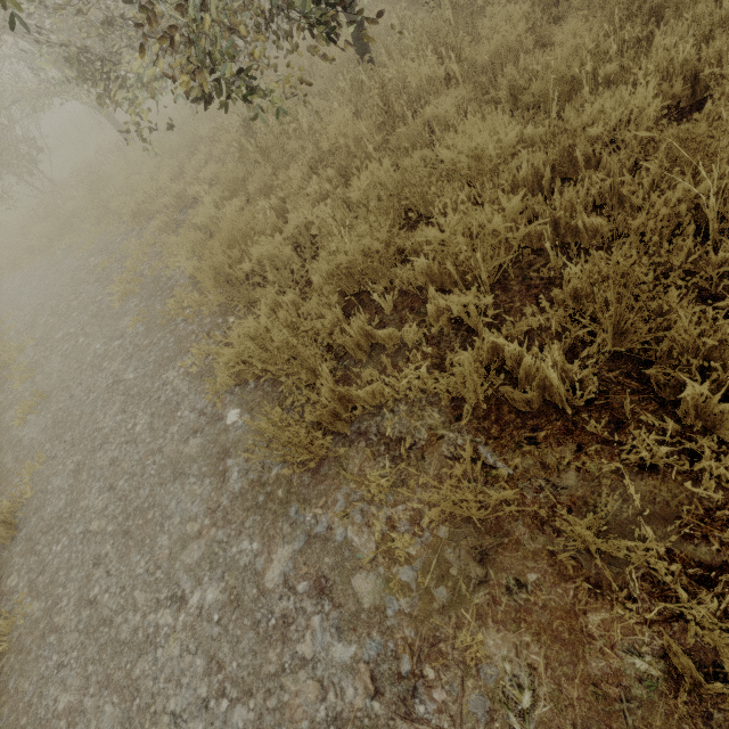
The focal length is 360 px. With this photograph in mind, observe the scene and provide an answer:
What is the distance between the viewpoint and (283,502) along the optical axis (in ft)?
8.43

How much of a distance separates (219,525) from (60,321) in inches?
260

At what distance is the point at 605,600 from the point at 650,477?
0.61 meters

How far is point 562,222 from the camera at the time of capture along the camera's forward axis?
2.73m

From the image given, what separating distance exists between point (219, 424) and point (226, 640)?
167 cm

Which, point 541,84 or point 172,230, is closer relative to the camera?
point 541,84

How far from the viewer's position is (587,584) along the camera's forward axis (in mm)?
1628

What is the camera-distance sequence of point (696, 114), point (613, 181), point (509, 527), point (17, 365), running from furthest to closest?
point (17, 365)
point (613, 181)
point (696, 114)
point (509, 527)

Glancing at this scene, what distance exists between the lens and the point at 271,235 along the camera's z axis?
452 centimetres

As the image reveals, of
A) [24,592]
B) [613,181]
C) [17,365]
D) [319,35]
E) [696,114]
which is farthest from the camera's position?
[17,365]

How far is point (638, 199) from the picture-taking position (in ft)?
7.60

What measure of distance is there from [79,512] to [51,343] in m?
4.46

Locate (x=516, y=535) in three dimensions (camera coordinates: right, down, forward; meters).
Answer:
(0.78, 0.88, 1.87)

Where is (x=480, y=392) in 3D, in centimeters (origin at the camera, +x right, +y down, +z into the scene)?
(73, 18, 229)

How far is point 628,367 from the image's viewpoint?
2.10 m

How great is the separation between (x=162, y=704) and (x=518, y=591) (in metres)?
2.16

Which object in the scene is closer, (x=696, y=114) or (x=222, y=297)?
(x=696, y=114)

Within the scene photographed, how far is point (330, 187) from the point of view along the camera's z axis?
458 cm

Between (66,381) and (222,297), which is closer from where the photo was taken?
(222,297)

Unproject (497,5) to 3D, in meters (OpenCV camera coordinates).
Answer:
(1.76, -4.78, 4.85)

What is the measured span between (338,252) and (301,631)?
3.04 metres

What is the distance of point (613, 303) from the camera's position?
1.99 m

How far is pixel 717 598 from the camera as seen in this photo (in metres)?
1.46
